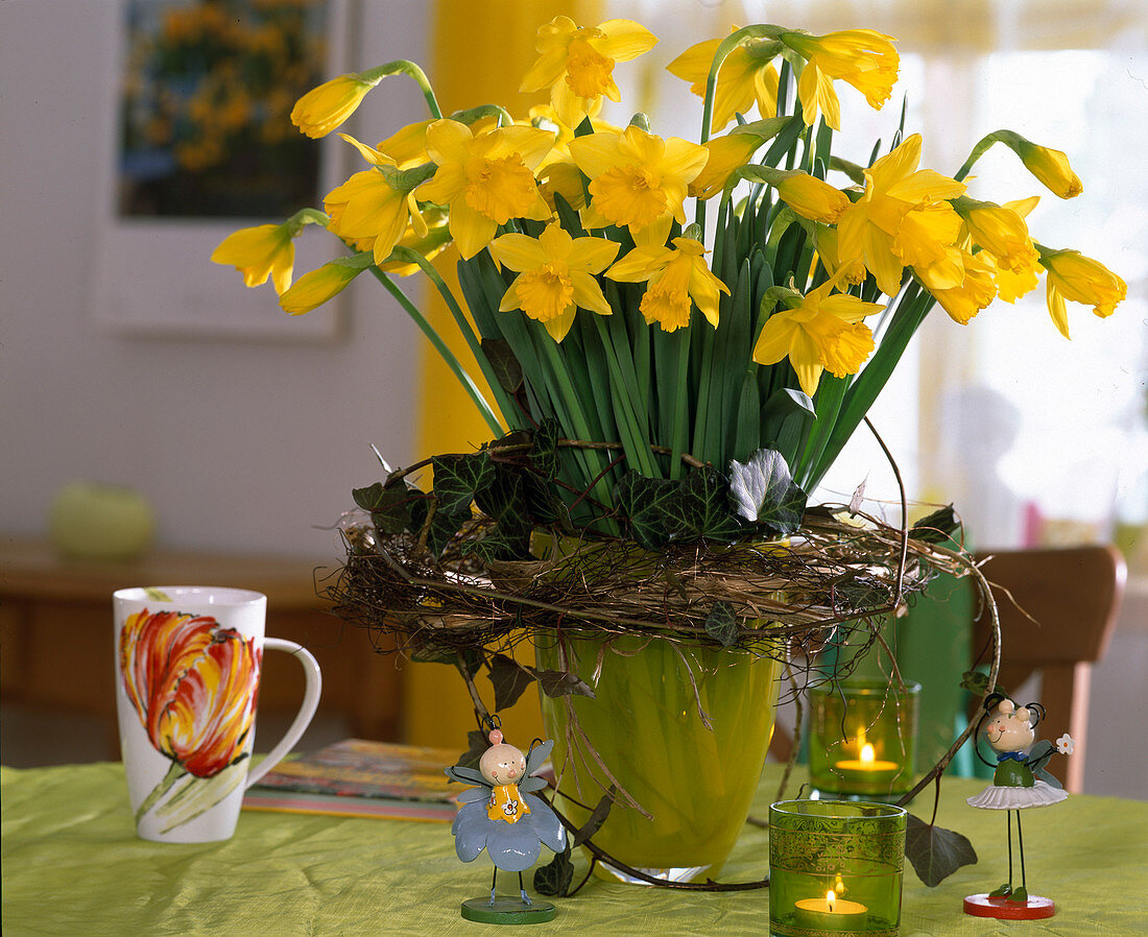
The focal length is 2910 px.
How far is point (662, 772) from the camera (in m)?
1.445
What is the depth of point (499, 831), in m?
1.395
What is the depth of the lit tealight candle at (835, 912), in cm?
135.4
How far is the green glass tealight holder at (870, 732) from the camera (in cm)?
165.3
